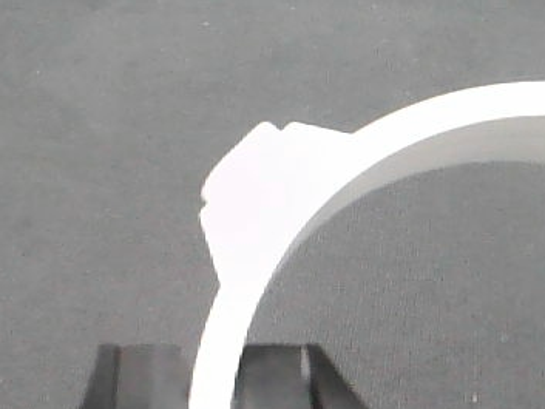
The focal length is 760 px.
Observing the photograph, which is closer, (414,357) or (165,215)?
(414,357)

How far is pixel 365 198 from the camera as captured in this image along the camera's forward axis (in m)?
0.534

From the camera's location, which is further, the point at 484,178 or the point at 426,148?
the point at 484,178

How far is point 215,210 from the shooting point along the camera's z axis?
150 mm

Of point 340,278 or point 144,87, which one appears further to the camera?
point 144,87

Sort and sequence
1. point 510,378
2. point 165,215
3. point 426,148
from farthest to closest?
point 165,215
point 510,378
point 426,148

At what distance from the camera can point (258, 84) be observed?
2.144ft

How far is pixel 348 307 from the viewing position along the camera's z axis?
0.465 meters

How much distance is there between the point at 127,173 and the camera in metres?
0.564

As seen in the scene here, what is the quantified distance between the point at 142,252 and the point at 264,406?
16.20 inches

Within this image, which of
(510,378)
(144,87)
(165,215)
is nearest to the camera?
(510,378)

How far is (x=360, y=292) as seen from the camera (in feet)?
1.558

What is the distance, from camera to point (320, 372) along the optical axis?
4.15 inches

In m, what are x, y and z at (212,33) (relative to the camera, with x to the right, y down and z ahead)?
(-0.057, -0.162, 0.720)

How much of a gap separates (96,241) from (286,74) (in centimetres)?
24.4

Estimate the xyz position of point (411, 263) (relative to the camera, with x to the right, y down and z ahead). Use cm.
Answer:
(8.7, 3.7, 49.4)

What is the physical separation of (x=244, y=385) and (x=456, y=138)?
5.7 cm

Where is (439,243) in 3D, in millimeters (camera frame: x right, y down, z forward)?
(107, 25, 507)

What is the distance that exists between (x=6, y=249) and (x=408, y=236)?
0.875 feet

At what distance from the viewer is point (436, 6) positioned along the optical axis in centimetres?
74.9

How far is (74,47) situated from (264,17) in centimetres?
18.4

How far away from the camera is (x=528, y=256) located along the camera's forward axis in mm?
497

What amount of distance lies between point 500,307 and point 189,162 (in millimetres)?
242
